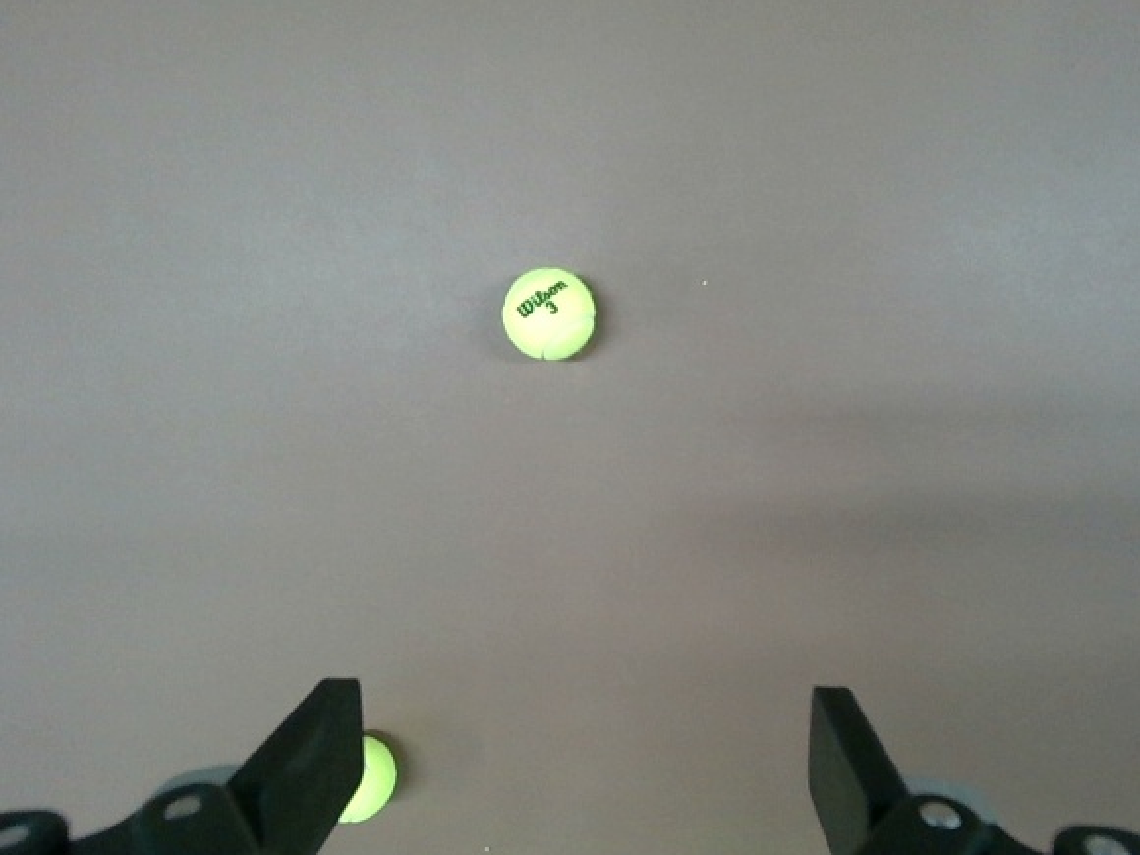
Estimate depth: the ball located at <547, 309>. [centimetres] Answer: 54.7 centimetres
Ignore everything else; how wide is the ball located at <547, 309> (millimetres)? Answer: 66 millimetres
